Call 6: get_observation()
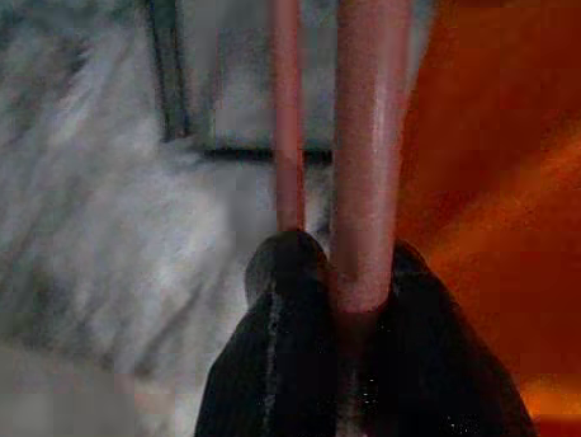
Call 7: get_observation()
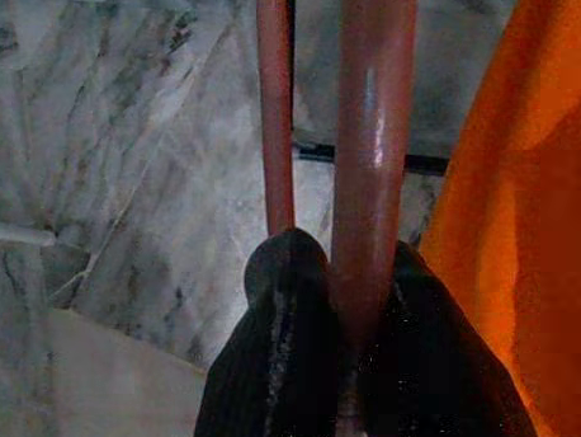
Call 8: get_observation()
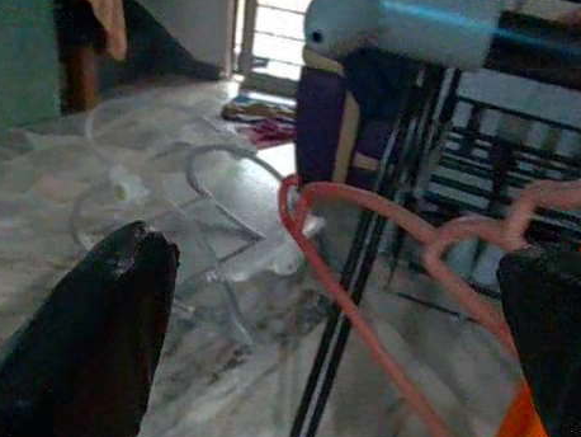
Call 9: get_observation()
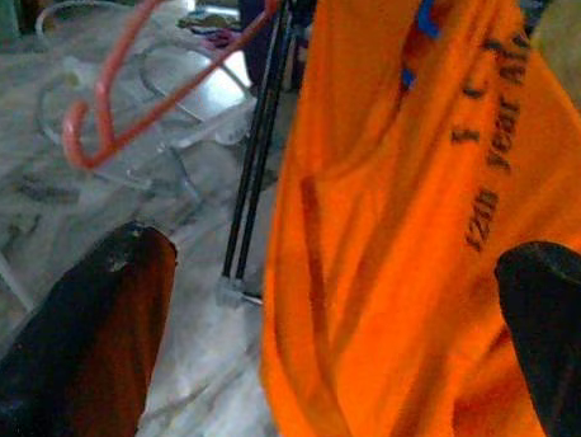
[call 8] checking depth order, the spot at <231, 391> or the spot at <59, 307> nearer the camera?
The spot at <59, 307>
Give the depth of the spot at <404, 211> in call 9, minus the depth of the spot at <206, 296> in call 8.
-85.9 centimeters
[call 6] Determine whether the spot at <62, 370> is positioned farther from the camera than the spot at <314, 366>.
Yes
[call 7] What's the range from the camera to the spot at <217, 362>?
6.5 centimeters
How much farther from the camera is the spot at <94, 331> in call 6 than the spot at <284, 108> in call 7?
60.3 centimeters
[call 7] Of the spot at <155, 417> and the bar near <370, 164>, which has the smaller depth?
The bar near <370, 164>
